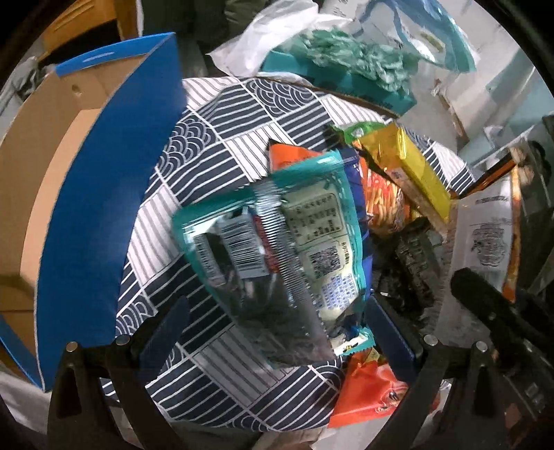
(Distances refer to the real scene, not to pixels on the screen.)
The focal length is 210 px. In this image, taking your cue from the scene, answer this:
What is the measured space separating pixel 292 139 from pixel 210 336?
8.62 inches

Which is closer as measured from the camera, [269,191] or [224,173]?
[269,191]

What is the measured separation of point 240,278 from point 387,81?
1.322 feet

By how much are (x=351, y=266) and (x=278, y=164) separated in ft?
0.34

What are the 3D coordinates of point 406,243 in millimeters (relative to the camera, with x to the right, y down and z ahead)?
(119, 9, 167)

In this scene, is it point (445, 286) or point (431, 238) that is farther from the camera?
point (431, 238)

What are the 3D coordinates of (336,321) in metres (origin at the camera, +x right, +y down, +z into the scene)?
(0.037, 0.053, 0.118)

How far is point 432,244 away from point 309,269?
151mm

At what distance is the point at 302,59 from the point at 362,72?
0.11m

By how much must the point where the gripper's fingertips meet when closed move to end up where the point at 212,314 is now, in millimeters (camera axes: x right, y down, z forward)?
(-53, 34, 32)

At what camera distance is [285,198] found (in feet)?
0.30

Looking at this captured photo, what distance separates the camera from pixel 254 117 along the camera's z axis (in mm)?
216

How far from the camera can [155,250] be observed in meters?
0.17

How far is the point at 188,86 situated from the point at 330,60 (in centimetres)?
22.1

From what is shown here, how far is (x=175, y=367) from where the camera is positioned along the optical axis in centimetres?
14.2

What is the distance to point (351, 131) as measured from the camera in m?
0.19

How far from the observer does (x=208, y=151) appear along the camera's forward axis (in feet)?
0.63

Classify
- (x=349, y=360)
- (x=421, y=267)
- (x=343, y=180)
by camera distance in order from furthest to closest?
(x=349, y=360)
(x=421, y=267)
(x=343, y=180)

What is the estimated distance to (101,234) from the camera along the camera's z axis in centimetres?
12.0

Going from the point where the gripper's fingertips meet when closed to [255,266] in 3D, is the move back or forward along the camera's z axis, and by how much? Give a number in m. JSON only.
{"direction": "back", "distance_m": 0.028}

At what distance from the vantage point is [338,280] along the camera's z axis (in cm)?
10.8

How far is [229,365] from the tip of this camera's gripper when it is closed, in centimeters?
9.3

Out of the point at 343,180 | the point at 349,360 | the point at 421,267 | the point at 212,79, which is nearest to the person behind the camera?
the point at 343,180

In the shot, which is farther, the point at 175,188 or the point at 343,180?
the point at 175,188

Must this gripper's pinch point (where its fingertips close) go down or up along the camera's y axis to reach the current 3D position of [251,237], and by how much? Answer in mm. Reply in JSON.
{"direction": "up", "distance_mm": 33}

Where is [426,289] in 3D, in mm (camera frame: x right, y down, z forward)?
(127, 48, 141)

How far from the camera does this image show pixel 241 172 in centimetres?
19.9
